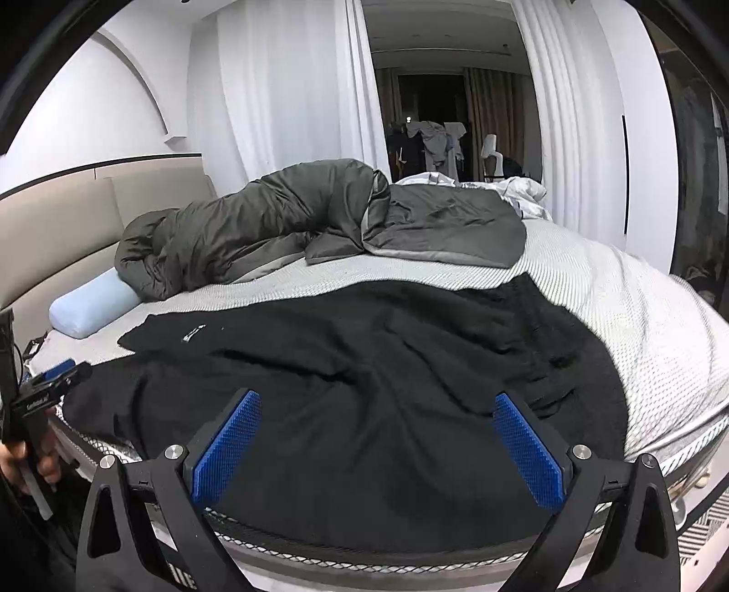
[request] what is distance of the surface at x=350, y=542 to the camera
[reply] 14.2 cm.
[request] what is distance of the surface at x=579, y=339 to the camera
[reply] 27.2 cm.
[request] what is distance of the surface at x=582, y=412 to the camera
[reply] 19.7 cm.
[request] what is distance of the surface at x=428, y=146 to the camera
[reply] 328.4 cm.
